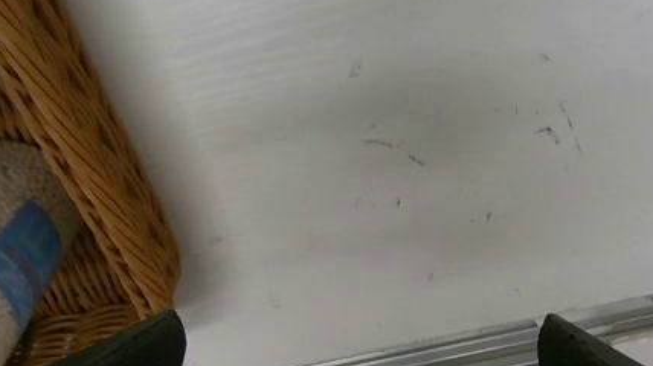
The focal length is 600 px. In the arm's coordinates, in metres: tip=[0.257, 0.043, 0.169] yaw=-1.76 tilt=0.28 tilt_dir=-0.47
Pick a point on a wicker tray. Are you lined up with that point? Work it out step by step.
Wicker tray: at (34, 92)
Spot straight below the gripper: (346, 93)
Offset right in the image ≈ -0.109 m
Offset up in the image ≈ 0.027 m
Image right, in the arm's axes = (cos(yaw), sin(yaw)) = (cos(-1.76), sin(-1.76)) = (-0.188, -0.982)
Image up, in the arm's axes = (-sin(yaw), cos(yaw)) = (0.982, -0.188)
Move = offset right × image right + offset up × image up = -0.109 × (-0.188, -0.982) + 0.027 × (0.982, -0.188) = (0.047, 0.102) m
Goal = tip + move = (0.257, 0.043) + (0.047, 0.102) = (0.304, 0.145) m
Length of the move = √(0.047² + 0.102²) = 0.112 m
Lined up (within 0.02 m)? 0.112 ≥ 0.02, so no
